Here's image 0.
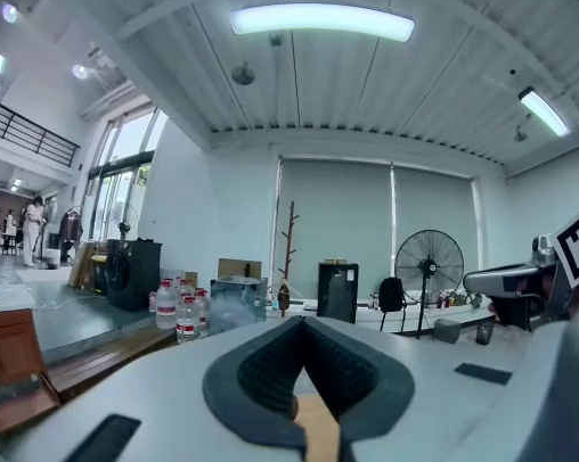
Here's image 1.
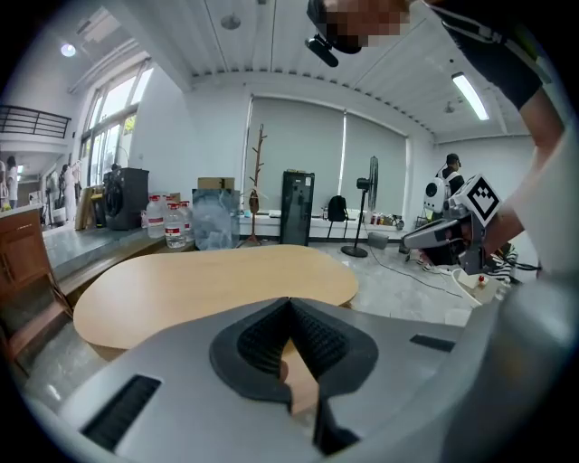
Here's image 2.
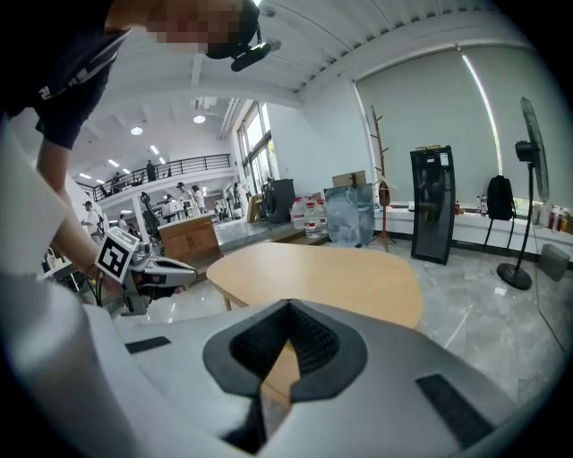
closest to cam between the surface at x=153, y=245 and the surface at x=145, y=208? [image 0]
surface at x=153, y=245
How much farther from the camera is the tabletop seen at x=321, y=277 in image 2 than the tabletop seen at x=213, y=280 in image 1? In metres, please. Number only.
0.08
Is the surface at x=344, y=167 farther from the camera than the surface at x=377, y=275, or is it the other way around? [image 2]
surface at x=344, y=167
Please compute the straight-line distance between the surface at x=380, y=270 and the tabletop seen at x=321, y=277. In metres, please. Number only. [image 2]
0.22
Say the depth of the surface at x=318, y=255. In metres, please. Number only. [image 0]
2.37
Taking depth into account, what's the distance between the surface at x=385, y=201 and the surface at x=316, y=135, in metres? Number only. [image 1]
1.98
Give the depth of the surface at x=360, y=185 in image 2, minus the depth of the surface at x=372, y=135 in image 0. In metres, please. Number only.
-0.69
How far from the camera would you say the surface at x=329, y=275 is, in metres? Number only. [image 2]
0.48
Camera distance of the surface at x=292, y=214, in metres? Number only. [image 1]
1.72
